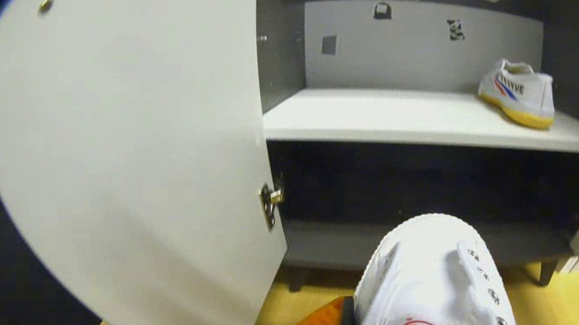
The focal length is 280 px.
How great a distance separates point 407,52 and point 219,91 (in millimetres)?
392

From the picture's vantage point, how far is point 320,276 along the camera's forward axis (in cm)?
47.3

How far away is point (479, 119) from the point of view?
0.885ft

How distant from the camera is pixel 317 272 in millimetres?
484

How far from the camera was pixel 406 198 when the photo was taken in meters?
0.456

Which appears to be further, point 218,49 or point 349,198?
point 349,198

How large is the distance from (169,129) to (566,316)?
0.625 meters

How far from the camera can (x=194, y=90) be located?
192 mm

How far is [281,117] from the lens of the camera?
334 mm

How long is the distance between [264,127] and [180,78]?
0.468ft

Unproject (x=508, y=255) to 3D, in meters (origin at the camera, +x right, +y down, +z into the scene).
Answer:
(0.301, 0.154, 0.276)

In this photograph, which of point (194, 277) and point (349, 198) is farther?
point (349, 198)

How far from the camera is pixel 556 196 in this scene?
301 mm

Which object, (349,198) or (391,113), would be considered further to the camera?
(349,198)

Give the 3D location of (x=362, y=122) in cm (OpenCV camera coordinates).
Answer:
(7.9, -5.1, 29.3)

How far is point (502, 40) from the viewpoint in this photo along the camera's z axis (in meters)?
0.366

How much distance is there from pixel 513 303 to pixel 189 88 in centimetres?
56.5
